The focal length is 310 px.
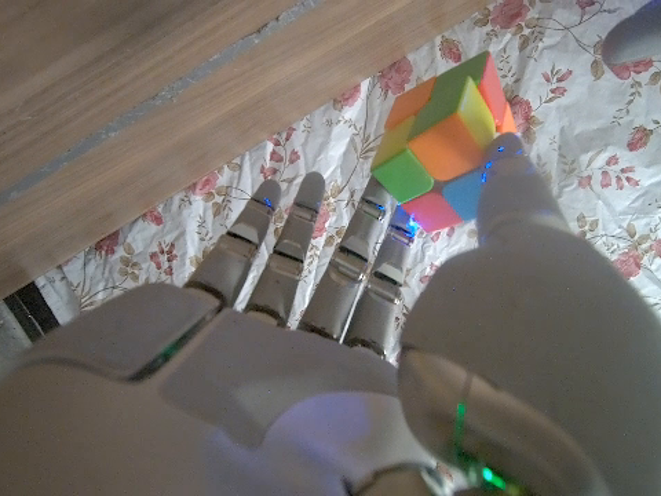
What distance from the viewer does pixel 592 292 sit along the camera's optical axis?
0.050m

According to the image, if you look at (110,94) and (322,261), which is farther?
(322,261)

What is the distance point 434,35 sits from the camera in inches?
19.67

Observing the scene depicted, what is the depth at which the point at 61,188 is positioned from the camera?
12.93 inches

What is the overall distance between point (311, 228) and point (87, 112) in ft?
0.720

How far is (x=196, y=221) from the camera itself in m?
0.555

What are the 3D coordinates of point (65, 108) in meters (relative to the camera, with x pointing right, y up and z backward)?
(-0.190, 0.093, -0.233)

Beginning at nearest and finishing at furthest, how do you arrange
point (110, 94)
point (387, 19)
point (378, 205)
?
point (378, 205)
point (110, 94)
point (387, 19)

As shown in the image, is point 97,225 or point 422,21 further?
point 97,225

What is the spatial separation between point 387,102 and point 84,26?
42.9cm

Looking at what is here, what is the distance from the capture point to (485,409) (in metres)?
0.039

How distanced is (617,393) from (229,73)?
33.9 cm

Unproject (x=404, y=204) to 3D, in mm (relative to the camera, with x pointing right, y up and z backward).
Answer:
(37, 20, -151)

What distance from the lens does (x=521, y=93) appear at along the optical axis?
496mm

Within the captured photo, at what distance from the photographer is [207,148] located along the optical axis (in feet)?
1.403

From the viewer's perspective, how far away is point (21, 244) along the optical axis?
1.292 feet

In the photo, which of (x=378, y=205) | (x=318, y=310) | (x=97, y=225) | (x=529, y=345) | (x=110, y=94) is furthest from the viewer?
(x=97, y=225)

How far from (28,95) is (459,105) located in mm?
262

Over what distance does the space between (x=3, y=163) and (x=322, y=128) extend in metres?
0.392

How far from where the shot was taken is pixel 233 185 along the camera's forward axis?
1.796 ft

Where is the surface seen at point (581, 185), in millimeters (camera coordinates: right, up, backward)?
(413, 95, -493)

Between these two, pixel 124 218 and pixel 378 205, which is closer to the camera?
pixel 378 205

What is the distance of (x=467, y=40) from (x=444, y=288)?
0.593 m
